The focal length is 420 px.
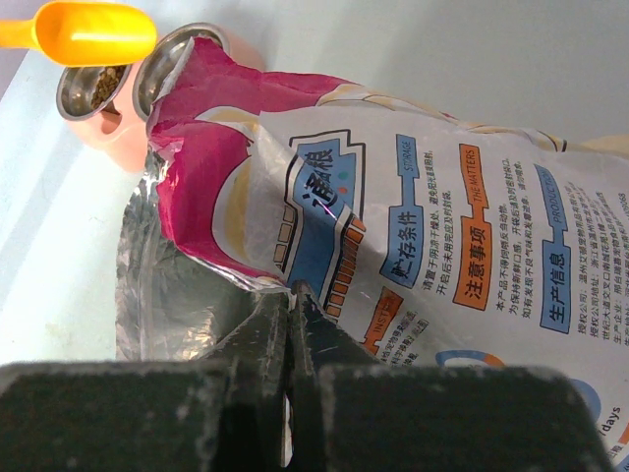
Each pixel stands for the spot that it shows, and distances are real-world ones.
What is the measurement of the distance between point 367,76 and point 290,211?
34.3cm

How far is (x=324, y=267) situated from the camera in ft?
0.465

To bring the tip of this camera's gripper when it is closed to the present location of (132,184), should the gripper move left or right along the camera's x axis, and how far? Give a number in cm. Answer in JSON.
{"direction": "left", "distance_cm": 22.1}

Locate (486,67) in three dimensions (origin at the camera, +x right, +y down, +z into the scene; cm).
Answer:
(15.6, -15.3, 39.2)

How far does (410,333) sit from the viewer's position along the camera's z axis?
145 millimetres

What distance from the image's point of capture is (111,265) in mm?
494

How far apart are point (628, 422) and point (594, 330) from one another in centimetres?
3.4

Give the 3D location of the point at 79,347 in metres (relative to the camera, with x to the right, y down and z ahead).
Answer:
(-0.274, 0.130, 0.476)

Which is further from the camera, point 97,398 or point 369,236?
point 369,236

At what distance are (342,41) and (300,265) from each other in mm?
393

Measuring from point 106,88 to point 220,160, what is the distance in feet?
1.659

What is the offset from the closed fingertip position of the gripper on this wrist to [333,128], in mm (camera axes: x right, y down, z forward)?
(16, -58, 7)

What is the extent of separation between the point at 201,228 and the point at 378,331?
6.8 centimetres

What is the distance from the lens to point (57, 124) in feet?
2.042

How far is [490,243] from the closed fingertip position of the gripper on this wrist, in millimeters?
72

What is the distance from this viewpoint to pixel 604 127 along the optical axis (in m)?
0.339

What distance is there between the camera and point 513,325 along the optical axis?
148mm

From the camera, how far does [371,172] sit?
14.9cm

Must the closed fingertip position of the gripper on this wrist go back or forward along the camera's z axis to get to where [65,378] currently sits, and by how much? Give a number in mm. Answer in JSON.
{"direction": "back", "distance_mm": 116}

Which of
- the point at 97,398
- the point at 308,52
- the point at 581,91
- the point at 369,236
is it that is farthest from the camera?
the point at 308,52

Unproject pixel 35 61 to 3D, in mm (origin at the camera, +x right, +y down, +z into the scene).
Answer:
(-484, -303, 703)

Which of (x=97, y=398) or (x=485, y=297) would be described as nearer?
(x=97, y=398)

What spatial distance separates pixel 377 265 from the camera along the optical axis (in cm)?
14.0

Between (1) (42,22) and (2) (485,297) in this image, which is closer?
(2) (485,297)

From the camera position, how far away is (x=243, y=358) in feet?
0.266

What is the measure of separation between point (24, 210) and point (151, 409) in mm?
699

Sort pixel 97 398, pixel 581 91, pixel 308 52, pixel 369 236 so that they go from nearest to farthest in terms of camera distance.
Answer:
pixel 97 398, pixel 369 236, pixel 581 91, pixel 308 52
